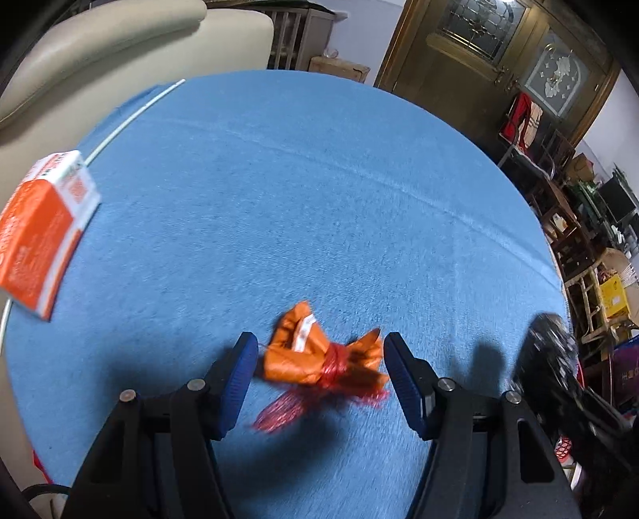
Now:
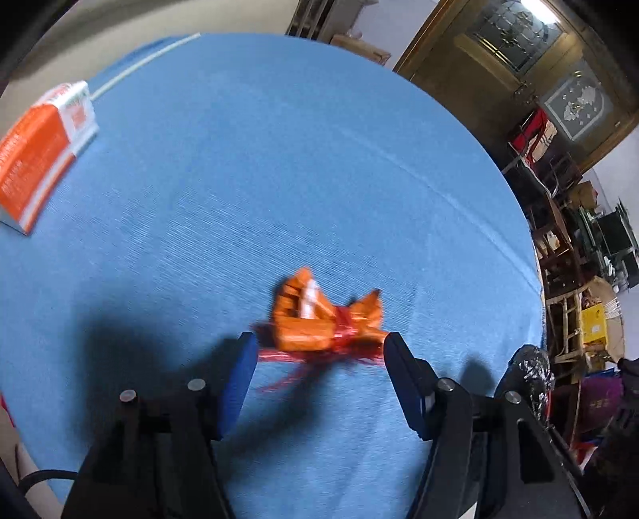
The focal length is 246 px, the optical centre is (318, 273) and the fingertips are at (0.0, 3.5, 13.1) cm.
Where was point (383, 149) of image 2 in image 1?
[380, 173]
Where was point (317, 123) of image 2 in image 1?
[312, 159]
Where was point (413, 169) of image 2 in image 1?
[413, 188]
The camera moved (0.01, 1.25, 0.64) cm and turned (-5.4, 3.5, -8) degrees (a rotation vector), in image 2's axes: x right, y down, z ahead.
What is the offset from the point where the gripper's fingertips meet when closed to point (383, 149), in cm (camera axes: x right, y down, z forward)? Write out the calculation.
In image 1: (380, 173)
Lens distortion: too large to triangulate
Estimated depth ≈ 24.5 cm
Right of the camera ≈ 7.4 cm
Down from the camera ≈ -14.0 cm
From the fingertips = (right, down, depth) - fingertips = (7.4, -14.0, 24.5) - (0.0, 3.5, 13.1) = (7.4, -17.5, 11.4) cm
Between the fingers? no
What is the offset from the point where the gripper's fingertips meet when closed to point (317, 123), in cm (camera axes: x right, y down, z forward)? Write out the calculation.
In image 1: (312, 159)
Lens distortion: too large to triangulate
Estimated depth ≈ 22.5 cm
Right of the camera ≈ -0.1 cm
Down from the camera ≈ -15.8 cm
From the fingertips = (right, down, depth) - fingertips = (-0.1, -15.8, 22.5) - (0.0, 3.5, 13.1) = (-0.1, -19.3, 9.4) cm
Between the fingers? no
